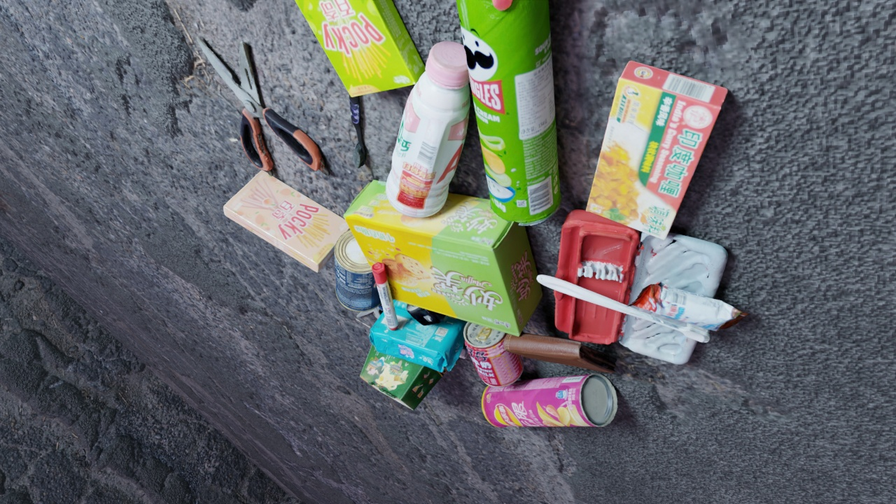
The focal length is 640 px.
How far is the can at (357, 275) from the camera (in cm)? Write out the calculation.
Opposite edges: (343, 233), (364, 311)
Real span ≈ 11.3 cm
Span in pixels = √((364 − 343)² + (311 − 233)²) = 81 px
Depth = focal length × real span / span in pixels = 640 × 11.3 / 81 = 89.3 cm
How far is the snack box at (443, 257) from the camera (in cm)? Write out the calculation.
Opposite edges: (344, 217), (537, 272)
Real span ≈ 24.0 cm
Span in pixels = √((537 − 344)² + (272 − 217)²) = 201 px
Depth = focal length × real span / span in pixels = 640 × 24.0 / 201 = 76.4 cm
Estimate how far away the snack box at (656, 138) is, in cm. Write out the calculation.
Opposite edges: (677, 74), (619, 223)
Real span ≈ 13.3 cm
Span in pixels = √((677 − 619)² + (223 − 74)²) = 160 px
Depth = focal length × real span / span in pixels = 640 × 13.3 / 160 = 53.2 cm
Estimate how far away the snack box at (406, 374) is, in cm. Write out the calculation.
Opposite edges: (363, 365), (430, 391)
Real span ≈ 11.2 cm
Span in pixels = √((430 − 363)² + (391 − 365)²) = 72 px
Depth = focal length × real span / span in pixels = 640 × 11.2 / 72 = 99.6 cm
